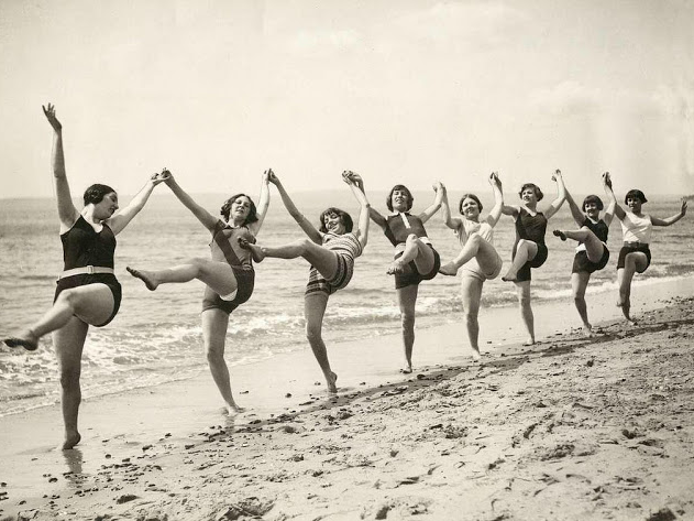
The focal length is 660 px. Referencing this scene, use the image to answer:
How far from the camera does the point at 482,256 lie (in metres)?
7.44

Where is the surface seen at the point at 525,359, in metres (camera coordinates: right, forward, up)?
(1.92, 7.07, -1.07)

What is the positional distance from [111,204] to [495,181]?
4.90 metres

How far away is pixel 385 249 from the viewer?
3012 centimetres

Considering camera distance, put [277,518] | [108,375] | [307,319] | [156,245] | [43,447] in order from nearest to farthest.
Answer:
[277,518] → [43,447] → [307,319] → [108,375] → [156,245]

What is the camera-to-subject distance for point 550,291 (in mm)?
16058

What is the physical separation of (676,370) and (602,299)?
30.7 feet

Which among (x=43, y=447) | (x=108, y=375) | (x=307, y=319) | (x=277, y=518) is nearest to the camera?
(x=277, y=518)

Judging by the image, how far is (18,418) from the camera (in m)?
6.17

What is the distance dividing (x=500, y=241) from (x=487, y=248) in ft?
90.9

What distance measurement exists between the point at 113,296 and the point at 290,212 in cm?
203

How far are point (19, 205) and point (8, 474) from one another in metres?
30.0

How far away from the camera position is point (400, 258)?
6.54 m

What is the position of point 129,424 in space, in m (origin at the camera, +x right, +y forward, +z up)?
(-1.91, 5.76, -1.44)

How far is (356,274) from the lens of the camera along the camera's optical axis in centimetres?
2072

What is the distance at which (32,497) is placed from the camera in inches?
162

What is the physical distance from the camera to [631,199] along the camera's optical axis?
9254 millimetres

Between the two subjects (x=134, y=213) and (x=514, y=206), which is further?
(x=514, y=206)

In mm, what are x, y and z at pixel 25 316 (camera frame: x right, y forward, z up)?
(-7129, 14553, -1245)

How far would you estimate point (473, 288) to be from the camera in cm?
778

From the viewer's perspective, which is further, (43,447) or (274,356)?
(274,356)

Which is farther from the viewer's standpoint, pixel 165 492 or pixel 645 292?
pixel 645 292

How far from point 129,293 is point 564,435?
1491 cm
